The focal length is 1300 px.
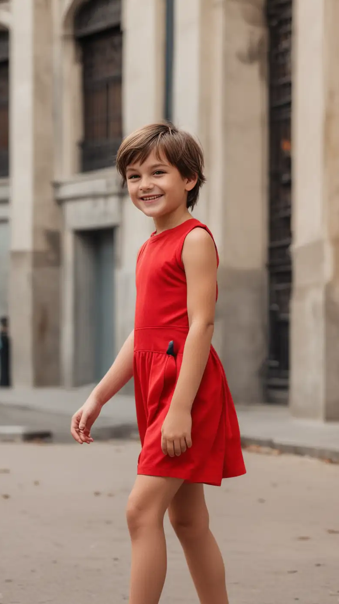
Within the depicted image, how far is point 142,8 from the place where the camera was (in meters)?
22.1

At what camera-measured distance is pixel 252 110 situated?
66.4 ft

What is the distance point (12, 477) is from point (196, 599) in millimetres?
5104

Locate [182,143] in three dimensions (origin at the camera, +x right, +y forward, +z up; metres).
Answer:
(0.04, 4.30, 0.52)

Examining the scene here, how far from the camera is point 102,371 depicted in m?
25.8

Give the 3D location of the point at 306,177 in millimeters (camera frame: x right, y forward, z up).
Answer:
(1760, 16657, 1600)

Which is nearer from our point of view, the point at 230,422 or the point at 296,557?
the point at 230,422

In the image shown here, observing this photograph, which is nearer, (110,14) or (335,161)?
(335,161)

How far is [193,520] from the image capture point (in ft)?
13.9

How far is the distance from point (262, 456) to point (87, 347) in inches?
503

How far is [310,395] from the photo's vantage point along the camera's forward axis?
656 inches

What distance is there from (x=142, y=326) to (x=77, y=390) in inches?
836

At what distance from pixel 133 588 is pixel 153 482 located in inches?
13.7

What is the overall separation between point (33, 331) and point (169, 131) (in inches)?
869

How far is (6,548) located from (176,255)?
143 inches

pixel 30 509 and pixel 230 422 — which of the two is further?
pixel 30 509

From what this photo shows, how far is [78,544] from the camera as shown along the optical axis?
7.54 meters

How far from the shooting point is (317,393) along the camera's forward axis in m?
16.5

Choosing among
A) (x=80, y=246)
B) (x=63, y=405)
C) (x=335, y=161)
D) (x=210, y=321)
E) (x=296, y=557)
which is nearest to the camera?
(x=210, y=321)

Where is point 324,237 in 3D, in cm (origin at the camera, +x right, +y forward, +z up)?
(195, 1633, 81)

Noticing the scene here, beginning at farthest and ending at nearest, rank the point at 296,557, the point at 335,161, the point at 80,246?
the point at 80,246, the point at 335,161, the point at 296,557

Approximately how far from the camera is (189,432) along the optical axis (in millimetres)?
4045

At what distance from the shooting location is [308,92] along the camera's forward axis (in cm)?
1665
